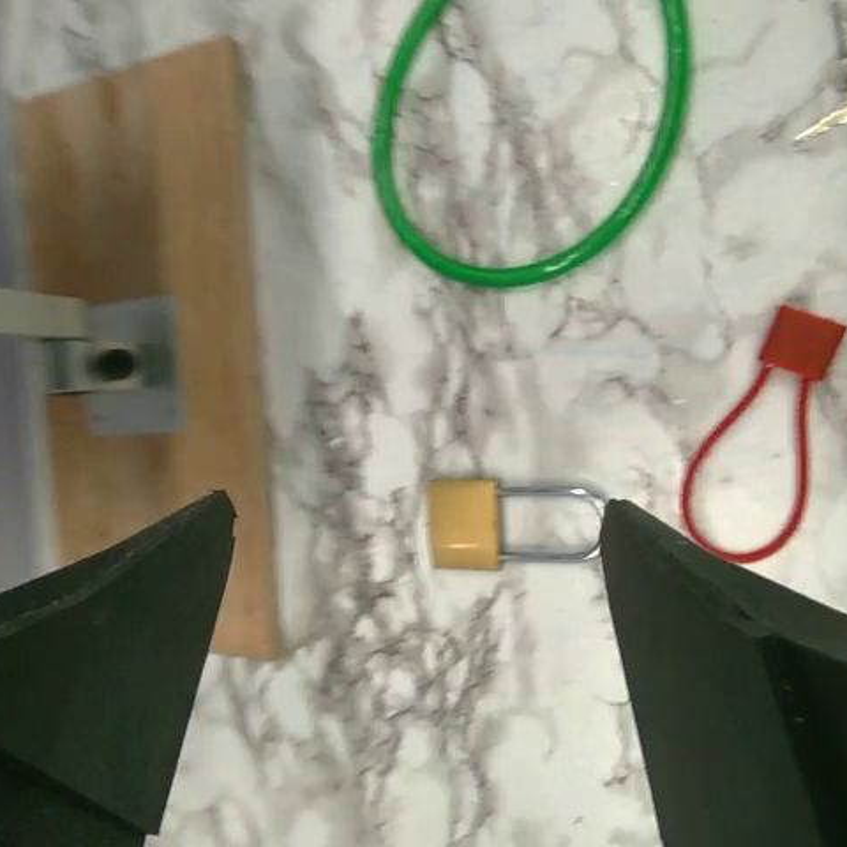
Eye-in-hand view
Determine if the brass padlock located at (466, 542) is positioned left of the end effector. No
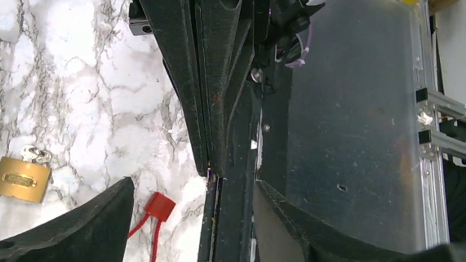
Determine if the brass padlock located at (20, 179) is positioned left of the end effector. Yes
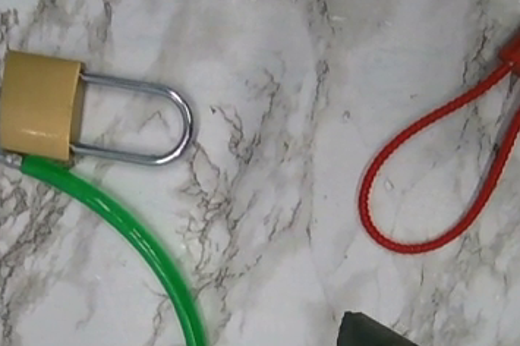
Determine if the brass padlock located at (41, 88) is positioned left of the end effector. Yes
